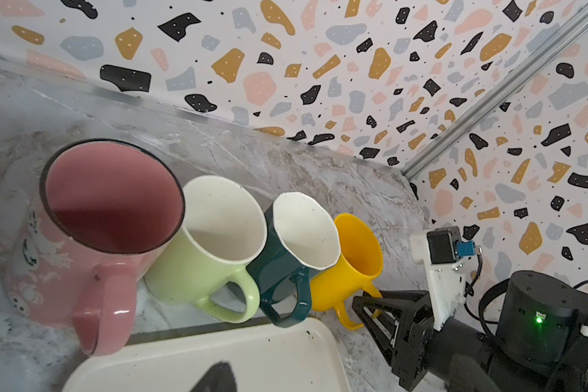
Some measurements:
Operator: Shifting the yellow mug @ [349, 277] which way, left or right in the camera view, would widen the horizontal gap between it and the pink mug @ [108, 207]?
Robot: right
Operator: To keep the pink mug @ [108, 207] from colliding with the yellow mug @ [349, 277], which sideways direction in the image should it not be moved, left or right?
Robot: right
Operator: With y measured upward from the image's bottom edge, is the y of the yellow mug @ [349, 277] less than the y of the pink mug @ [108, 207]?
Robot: yes
